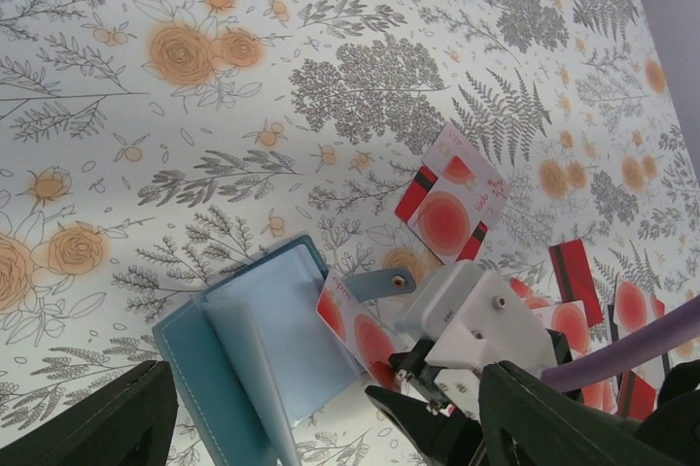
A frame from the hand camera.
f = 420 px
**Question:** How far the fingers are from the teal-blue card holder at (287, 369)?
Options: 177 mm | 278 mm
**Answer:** 177 mm

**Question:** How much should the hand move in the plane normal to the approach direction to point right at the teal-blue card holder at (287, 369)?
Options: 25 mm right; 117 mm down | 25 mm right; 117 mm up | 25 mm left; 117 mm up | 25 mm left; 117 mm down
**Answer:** 25 mm left; 117 mm down

